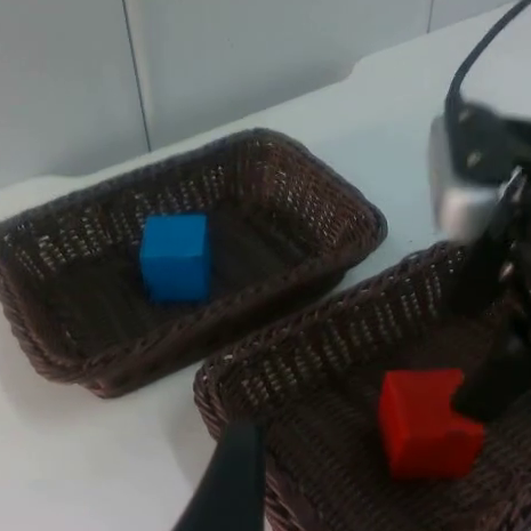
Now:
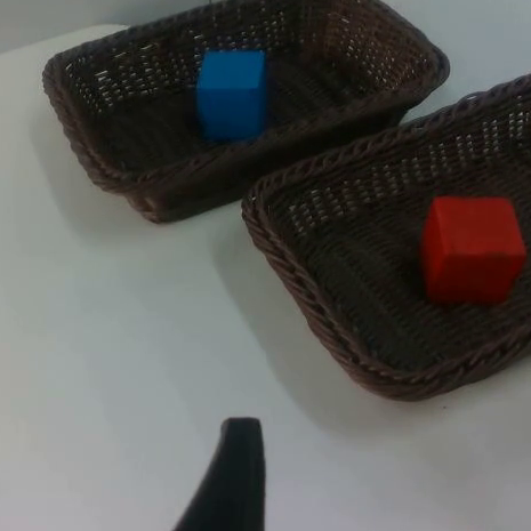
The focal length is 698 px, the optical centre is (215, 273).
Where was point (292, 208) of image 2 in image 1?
[246, 382]
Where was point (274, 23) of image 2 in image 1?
[213, 177]
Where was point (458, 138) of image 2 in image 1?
[403, 298]
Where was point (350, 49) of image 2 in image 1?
[289, 201]
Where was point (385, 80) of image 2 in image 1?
[326, 233]
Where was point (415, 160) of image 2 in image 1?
[363, 322]
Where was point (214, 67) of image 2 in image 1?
[156, 234]
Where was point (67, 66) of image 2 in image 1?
[6, 236]
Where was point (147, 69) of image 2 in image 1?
[89, 230]
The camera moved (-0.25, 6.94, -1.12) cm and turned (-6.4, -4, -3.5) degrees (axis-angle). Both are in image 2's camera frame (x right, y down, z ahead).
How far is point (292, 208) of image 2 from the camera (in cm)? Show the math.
Same point in image 1: (246, 382)
Lens distortion: small
Corrected for the turn = (246, 382) rotated by (6.4, 4, 3.5) degrees = (290, 307)
Parallax in y = 307 - 208 = 99 px
Pixels from centre = 307 - 273 = 34 px
Depth = (focal length × move down - pixels from centre × move ahead) / parallax = (698 × 6.94 - 34 × (-1.12)) / 99 = (4844.12 - (-38.08)) / 99 = 4882.2 / 99 = 49.3 cm
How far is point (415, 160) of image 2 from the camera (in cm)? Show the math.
Same point in image 1: (363, 322)
Lens distortion: small
Corrected for the turn = (363, 322) rotated by (6.4, 4, 3.5) degrees = (413, 255)
Parallax in y = 255 - 160 = 95 px
Pixels from centre = 255 - 273 = -18 px
Depth = (focal length × move down - pixels from centre × move ahead) / parallax = (698 × 6.94 - (-18) × (-1.12)) / 95 = (4844.12 - 20.16) / 95 = 4823.96 / 95 = 50.8 cm
